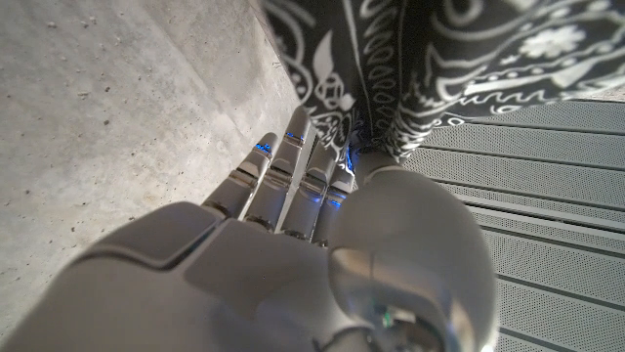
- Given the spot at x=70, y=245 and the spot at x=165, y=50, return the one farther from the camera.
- the spot at x=165, y=50
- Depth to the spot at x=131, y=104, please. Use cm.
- 42.6cm
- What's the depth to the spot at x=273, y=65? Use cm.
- 82.9cm
